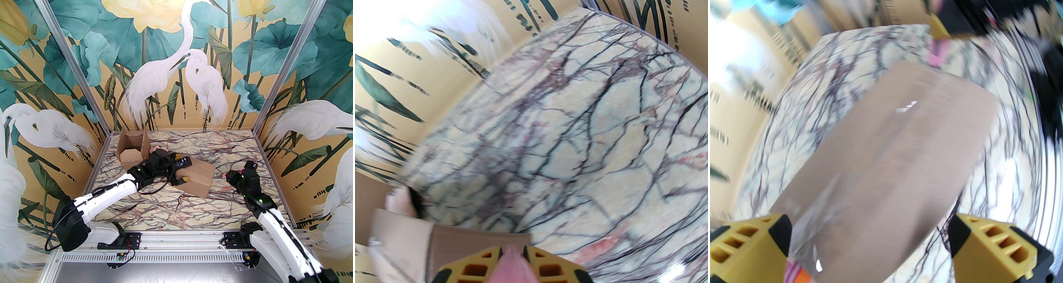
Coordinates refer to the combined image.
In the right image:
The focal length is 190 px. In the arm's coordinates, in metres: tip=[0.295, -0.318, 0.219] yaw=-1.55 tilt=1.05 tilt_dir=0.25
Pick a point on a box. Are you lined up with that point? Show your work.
Box: at (886, 166)
Where the gripper would land, going straight down: (881, 223)
Error right in the image ≈ 0.007 m
Error up in the image ≈ 0.045 m
Image right, in the arm's axes = (cos(yaw), sin(yaw)) = (cos(-1.55), sin(-1.55)) = (0.021, -1.000)
Image up, in the arm's axes = (-sin(yaw), cos(yaw)) = (1.000, 0.021)
Move = error right × image right + error up × image up = 0.007 × (0.021, -1.000) + 0.045 × (1.000, 0.021) = (0.045, -0.006) m
New position = tip + move = (0.295, -0.318) + (0.045, -0.006) = (0.340, -0.324) m
Distance to move = √(0.045² + (-0.006)²) = 0.045 m
Lined up (within 0.02 m)? 0.045 ≥ 0.02, so no
